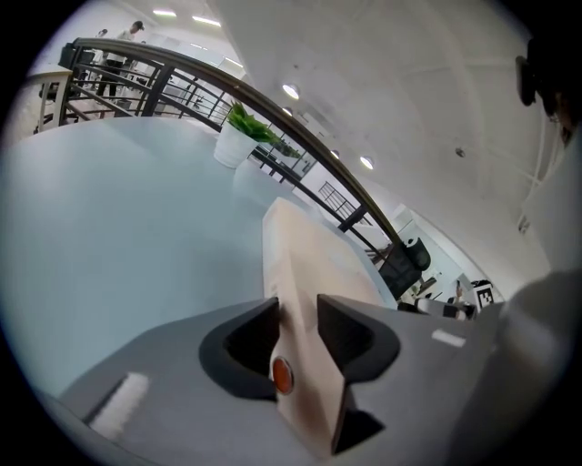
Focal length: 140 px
What is the true 3D distance from pixel 177,222 to the white pot @ 231,146? Roughly is fine.
roughly 0.25 meters
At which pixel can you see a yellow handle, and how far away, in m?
I don't see any yellow handle in this image.
